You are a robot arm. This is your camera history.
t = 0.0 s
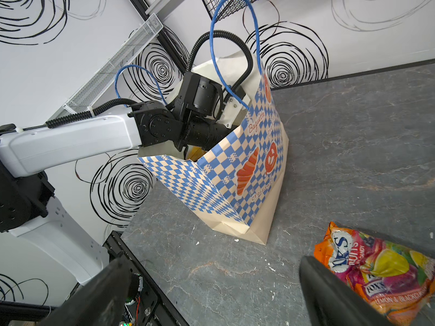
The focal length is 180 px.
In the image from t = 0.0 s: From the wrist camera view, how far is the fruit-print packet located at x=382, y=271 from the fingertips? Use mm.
278 mm
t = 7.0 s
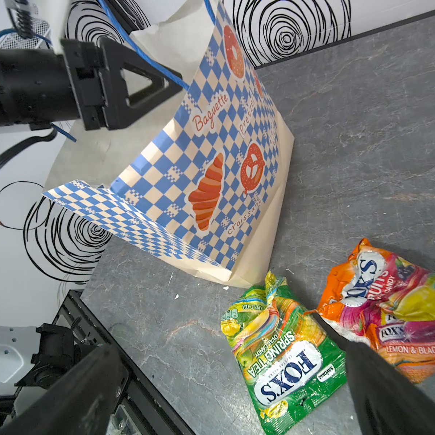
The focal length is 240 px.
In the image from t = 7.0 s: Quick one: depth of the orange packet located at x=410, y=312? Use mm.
223 mm
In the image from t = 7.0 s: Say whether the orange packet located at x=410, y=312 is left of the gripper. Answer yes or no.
no
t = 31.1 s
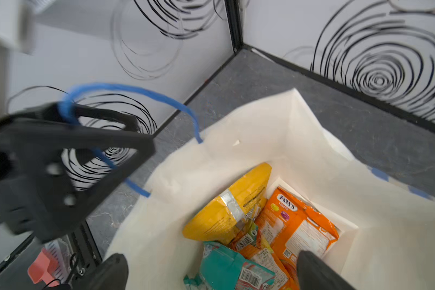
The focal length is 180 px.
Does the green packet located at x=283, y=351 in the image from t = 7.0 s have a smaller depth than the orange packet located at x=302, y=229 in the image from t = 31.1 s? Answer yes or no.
yes
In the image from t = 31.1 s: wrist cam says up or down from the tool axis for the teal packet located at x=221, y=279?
down
